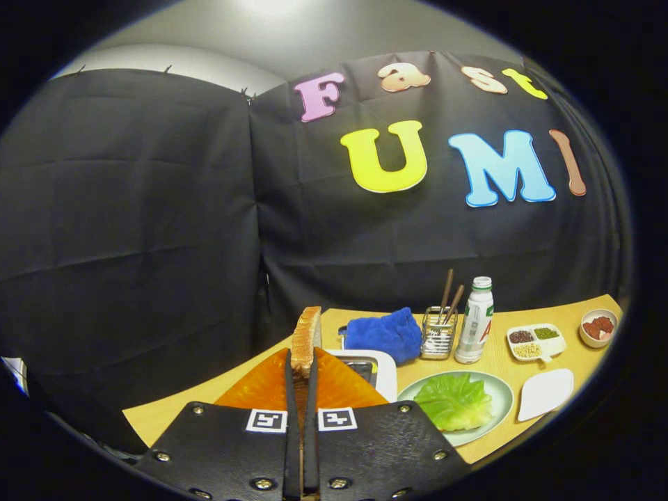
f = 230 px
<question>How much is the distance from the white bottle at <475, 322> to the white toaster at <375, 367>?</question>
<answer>~274 mm</answer>
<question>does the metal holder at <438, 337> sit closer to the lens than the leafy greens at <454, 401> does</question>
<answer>no</answer>
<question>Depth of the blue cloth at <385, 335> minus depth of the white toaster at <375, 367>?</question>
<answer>~264 mm</answer>
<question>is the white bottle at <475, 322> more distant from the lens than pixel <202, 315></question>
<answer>no</answer>
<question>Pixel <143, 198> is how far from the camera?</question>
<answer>~536 mm</answer>
